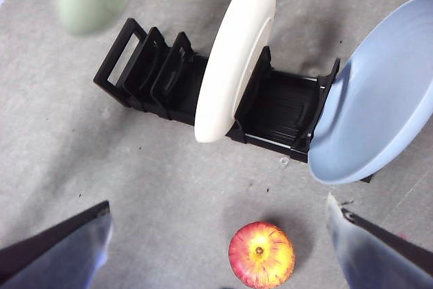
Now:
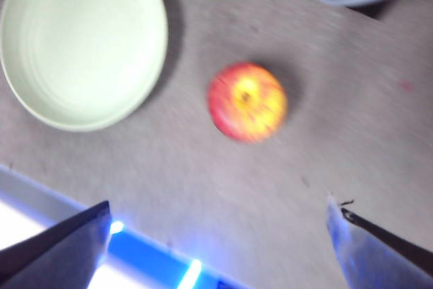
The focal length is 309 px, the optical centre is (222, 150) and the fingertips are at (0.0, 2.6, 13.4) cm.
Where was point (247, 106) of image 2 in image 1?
[259, 258]
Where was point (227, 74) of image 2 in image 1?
[244, 230]
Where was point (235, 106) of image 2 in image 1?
[250, 258]
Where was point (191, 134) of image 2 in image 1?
[216, 280]
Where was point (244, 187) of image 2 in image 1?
out of view
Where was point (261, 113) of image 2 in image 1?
[271, 265]
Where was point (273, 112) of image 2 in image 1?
[282, 264]
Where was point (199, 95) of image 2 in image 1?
[224, 244]
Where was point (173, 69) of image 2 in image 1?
[205, 222]
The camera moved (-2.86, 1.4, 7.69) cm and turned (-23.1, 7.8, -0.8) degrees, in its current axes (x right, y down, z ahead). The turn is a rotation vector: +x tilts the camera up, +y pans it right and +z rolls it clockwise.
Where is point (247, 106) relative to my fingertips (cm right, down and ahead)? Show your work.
In image 1: (259, 258)
Lens distortion: small
With the camera's turn undone = (259, 258) rotated by (23.1, -7.8, 0.8) degrees = (215, 129)
Disparity in x = 215 - 247 = -32 px
Pixels from centre = 215 - 222 = -7 px
Depth = (focal length * move right - pixels from centre * move ahead) / disparity = (309 * (-2.86) - (-7) * 7.69) / (-32) = (-883.74 - (-53.83)) / (-32) = -829.91 / (-32) = 25.9 cm
Right of the camera = (x - centre x) * depth / focal length = (247 - 222) * 25.9 / 309 = 2.1 cm
Down from the camera = (y - centre y) * depth / focal length = (106 - 150) * 25.9 / 309 = -3.7 cm
From the fingertips = (right, down, depth) - fingertips = (2.1, -3.7, 25.9) - (0.0, 2.6, 13.4) = (2.1, -6.3, 12.5) cm
Between the fingers? no
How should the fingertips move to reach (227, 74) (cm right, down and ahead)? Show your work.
In image 1: (244, 230)
Lens distortion: small
With the camera's turn undone = (244, 230) rotated by (23.1, -7.8, 0.8) degrees = (201, 103)
Disparity in y = 103 - 74 = 29 px
Pixels from centre = 103 - 150 = -47 px
Depth = (focal length * move down - pixels from centre * move ahead) / disparity = (309 * 1.4 - (-47) * 7.69) / 29 = (432.6 - (-361.43)) / 29 = 794.03 / 29 = 27.4 cm
Right of the camera = (x - centre x) * depth / focal length = (227 - 222) * 27.4 / 309 = 0.4 cm
Down from the camera = (y - centre y) * depth / focal length = (74 - 150) * 27.4 / 309 = -6.7 cm
From the fingertips = (right, down, depth) - fingertips = (0.4, -6.7, 27.4) - (0.0, 2.6, 13.4) = (0.4, -9.3, 14.0) cm
Between the fingers? no
